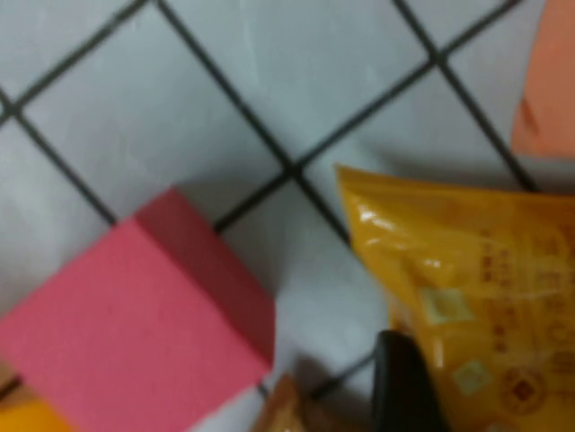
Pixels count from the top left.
Question: Give me the range from the camera to the spot at pixel <494, 85>.
1: 0.133 m 2: 0.045 m 3: 0.077 m 4: 0.026 m
Answer: 1: 0.133 m

Question: What's the camera depth reading for the spot at pixel <323, 292>?
1: 0.067 m 2: 0.141 m 3: 0.295 m
Answer: 2: 0.141 m

Question: distance from camera to the spot at pixel <254, 246>?
1: 0.287 m 2: 0.138 m 3: 0.032 m 4: 0.066 m
Answer: 2: 0.138 m

Question: So is the spot at pixel <36, 38> further from the camera than 0.3 m, would you say?
1: Yes 2: No
Answer: 2: No

